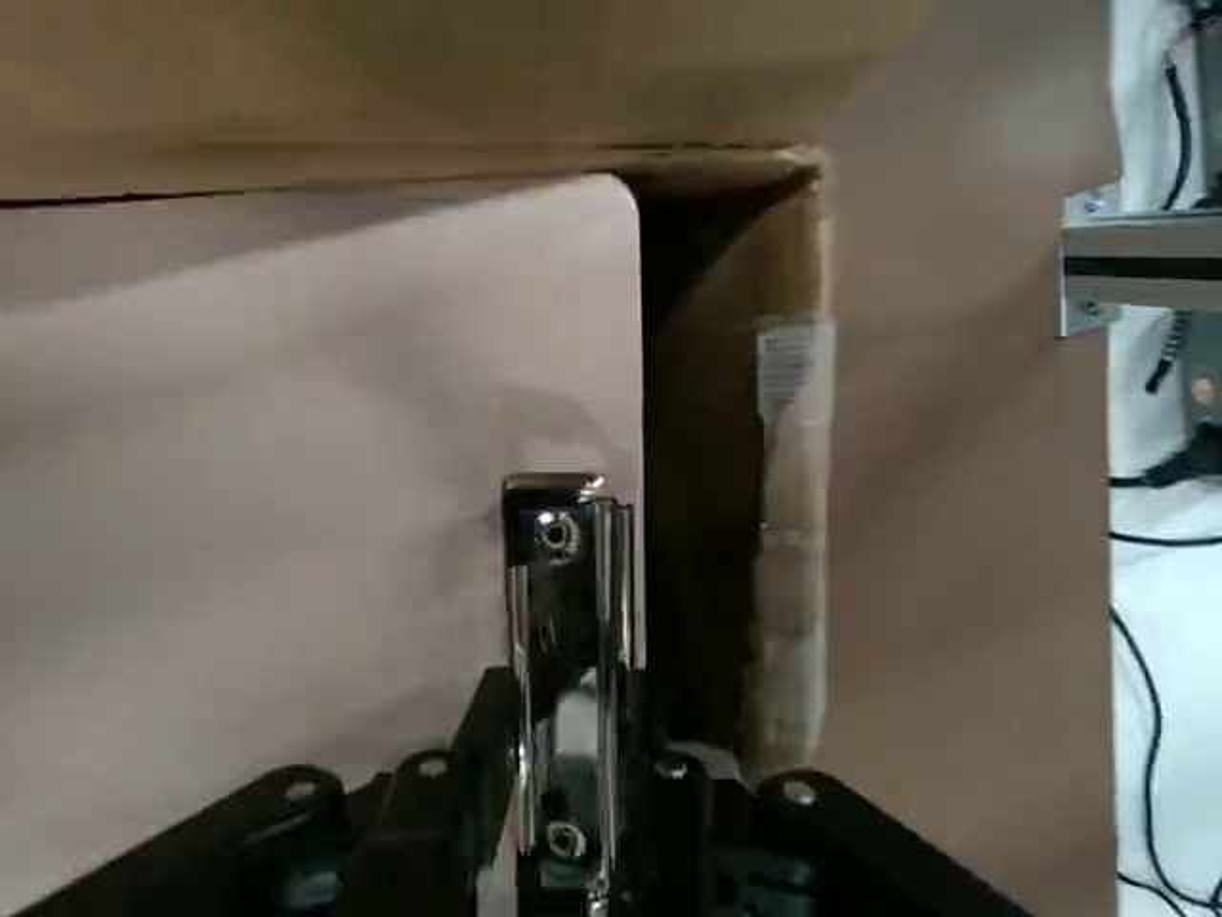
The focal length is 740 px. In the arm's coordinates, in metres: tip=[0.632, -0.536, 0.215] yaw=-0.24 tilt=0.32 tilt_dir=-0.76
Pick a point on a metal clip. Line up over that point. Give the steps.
Metal clip: pixel (569, 602)
Going straight down, the gripper lands at: (575, 709)
Error right in the picture ≈ -0.001 m
Error up in the picture ≈ 0.025 m
Picture right, in the arm's axes = (cos(yaw), sin(yaw)) = (cos(-0.24), sin(-0.24)) = (0.971, -0.238)
Picture up, in the arm's axes = (-sin(yaw), cos(yaw)) = (0.238, 0.971)
Move = error right × picture right + error up × picture up = -0.001 × (0.971, -0.238) + 0.025 × (0.238, 0.971) = (0.005, 0.025) m
New position = tip + move = (0.632, -0.536) + (0.005, 0.025) = (0.637, -0.511) m
Distance to move = √(0.005² + 0.025²) = 0.025 m
Already lined up (within 0.02 m)? 0.025 ≥ 0.02, so no
